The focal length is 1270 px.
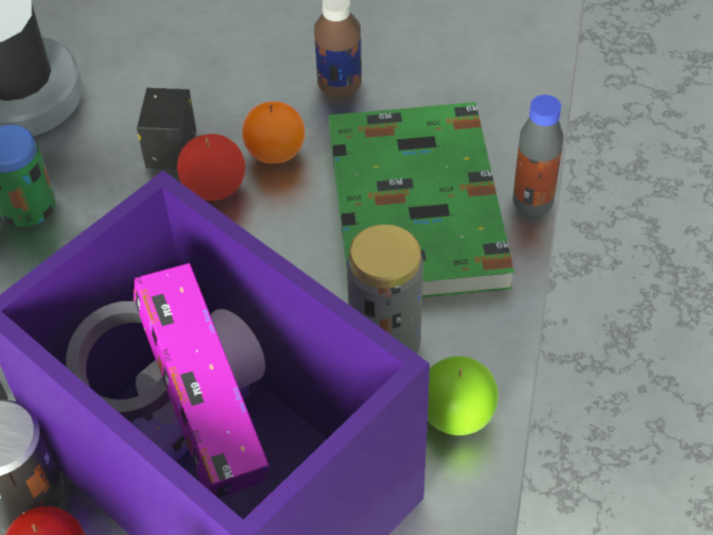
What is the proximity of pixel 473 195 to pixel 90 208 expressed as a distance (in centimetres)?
40.8

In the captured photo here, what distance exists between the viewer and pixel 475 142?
136.9cm

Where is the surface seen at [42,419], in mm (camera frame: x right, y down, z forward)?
(-267, 130, 1082)

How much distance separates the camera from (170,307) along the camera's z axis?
1.022 meters

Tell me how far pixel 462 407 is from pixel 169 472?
12.46 inches

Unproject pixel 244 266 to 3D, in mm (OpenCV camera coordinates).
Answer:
(-94, 0, 1066)

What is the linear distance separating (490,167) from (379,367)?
0.444m

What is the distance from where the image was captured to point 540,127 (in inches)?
49.21

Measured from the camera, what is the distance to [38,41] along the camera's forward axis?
4.567ft

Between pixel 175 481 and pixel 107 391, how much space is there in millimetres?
302

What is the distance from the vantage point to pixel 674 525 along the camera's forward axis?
188.7cm

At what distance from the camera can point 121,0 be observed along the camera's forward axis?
1.565 metres

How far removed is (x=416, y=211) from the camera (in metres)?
1.312

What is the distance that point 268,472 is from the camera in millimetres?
1158
